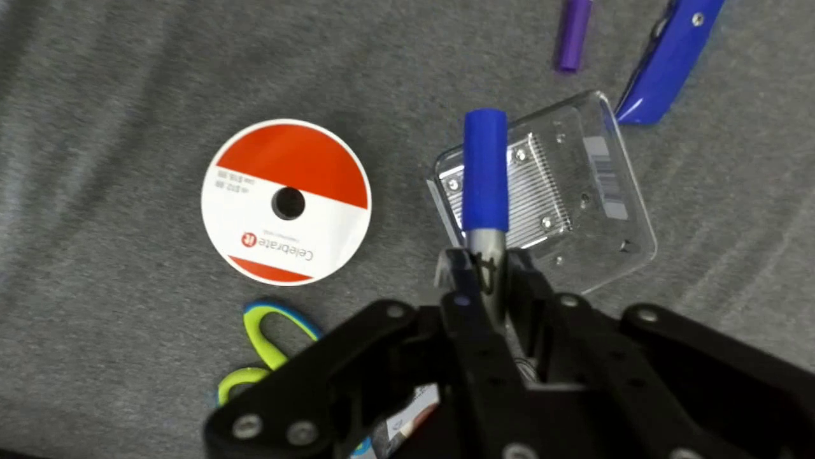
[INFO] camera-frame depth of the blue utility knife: 30 centimetres
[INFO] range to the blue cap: 17 centimetres
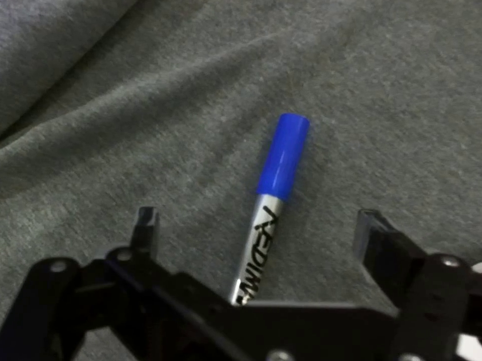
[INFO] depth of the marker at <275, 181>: 19 centimetres
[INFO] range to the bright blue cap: 19 centimetres
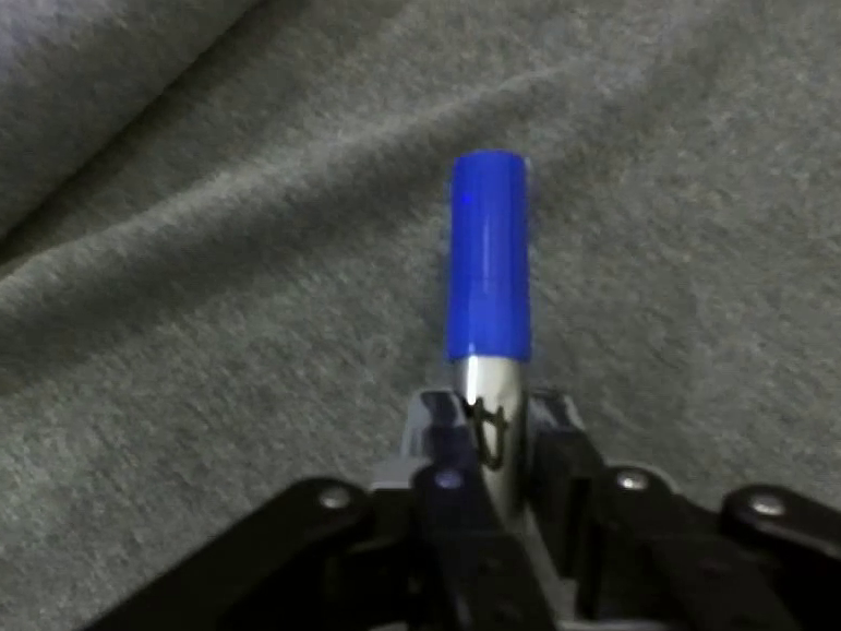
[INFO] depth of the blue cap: 17 centimetres
